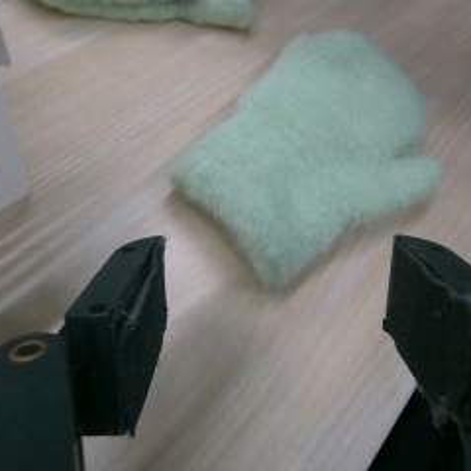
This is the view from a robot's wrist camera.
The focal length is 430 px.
A gripper closing on the plain pale-green fleece mitten located at (307, 167) needs an opening of about 6.7 cm.
Along the camera's viewing axis, the plain pale-green fleece mitten located at (307, 167) is 15.1 cm out.
